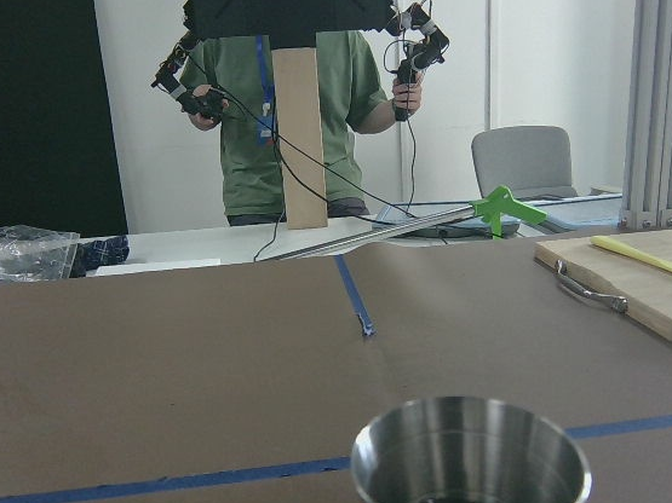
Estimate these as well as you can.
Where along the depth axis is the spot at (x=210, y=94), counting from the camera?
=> 153.4 centimeters
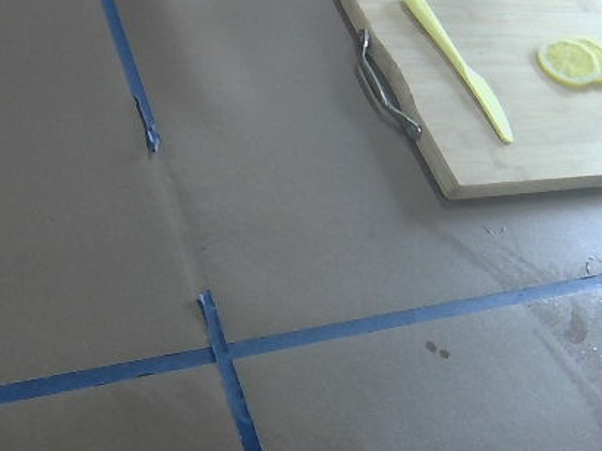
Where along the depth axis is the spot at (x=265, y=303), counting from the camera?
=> 41.5 centimeters
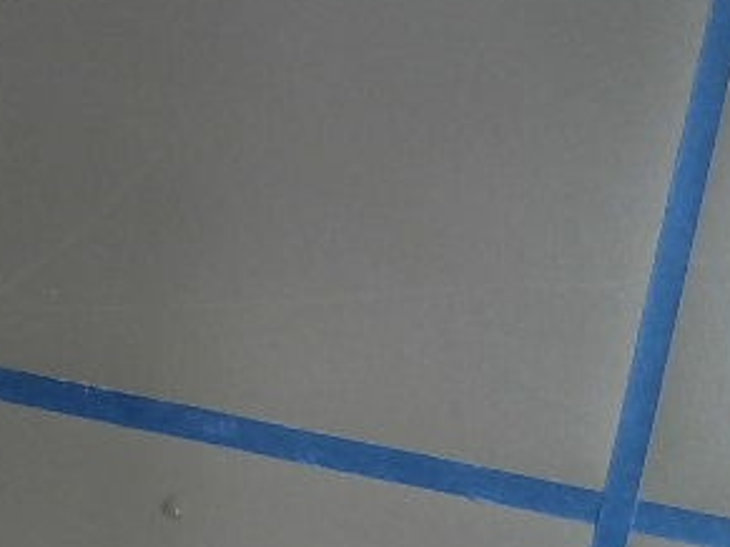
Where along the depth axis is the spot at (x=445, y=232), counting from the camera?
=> 34.6 centimeters
